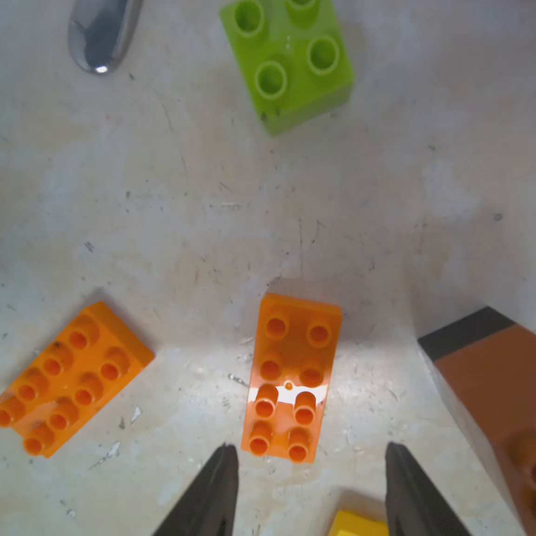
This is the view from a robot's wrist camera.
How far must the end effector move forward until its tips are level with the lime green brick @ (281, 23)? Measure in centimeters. 5.1 cm
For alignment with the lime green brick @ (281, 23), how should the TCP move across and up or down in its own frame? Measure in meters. left 0.011 m, up 0.108 m
